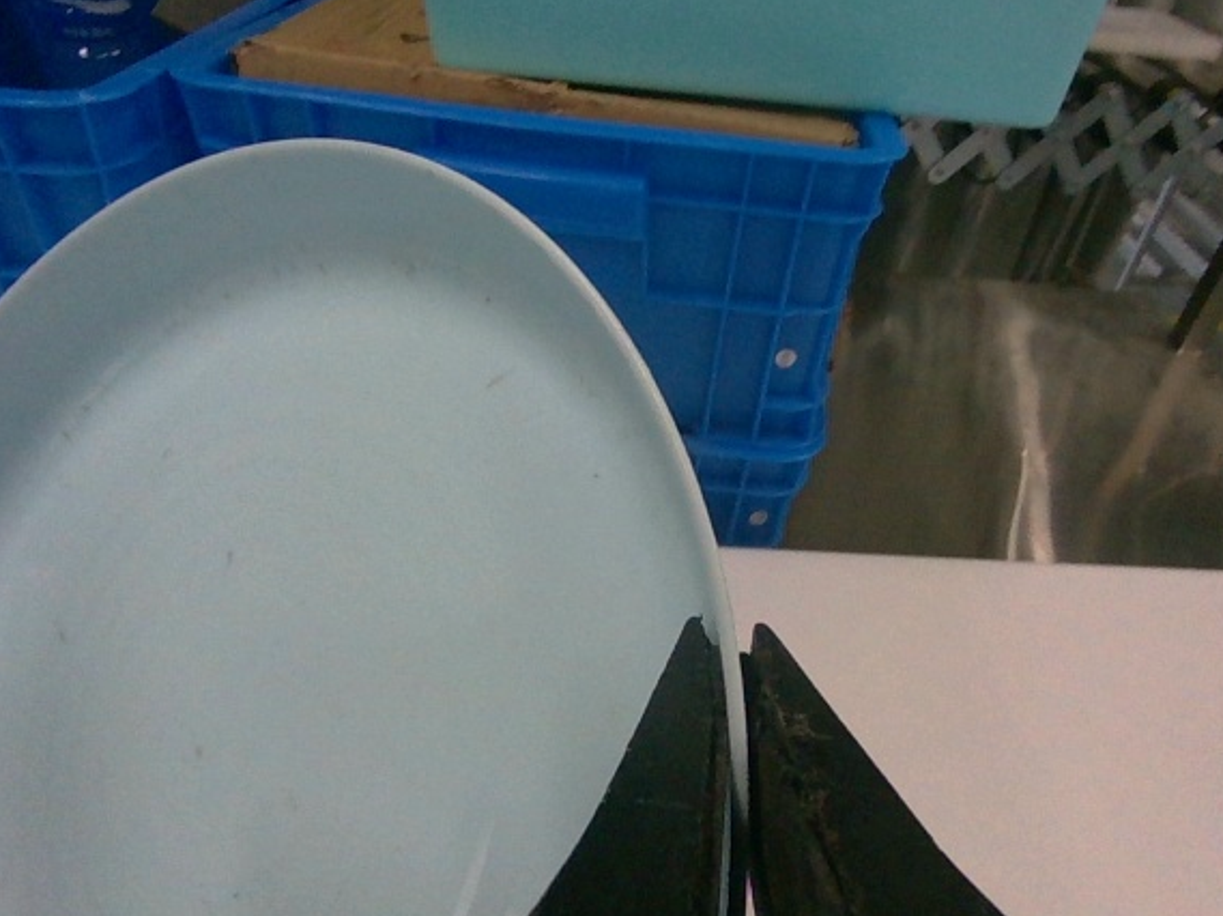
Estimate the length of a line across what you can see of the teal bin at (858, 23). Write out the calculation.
Real size ≈ 30.1 cm
Edges: (430, 23), (1095, 23)
Size in the image = 1095 − 430 = 665 px
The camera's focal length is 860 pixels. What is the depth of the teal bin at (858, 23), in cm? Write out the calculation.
Distance from the camera = focal length × real size ÷ size in the image = 860 × 30.1 ÷ 665 = 38.9 cm
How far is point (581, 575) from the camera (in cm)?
11.5
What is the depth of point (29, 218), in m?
0.360
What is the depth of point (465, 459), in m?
0.127
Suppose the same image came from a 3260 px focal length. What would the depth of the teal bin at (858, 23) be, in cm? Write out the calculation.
Distance from the camera = focal length × real size ÷ size in the image = 3260 × 30.1 ÷ 665 = 147.6 cm
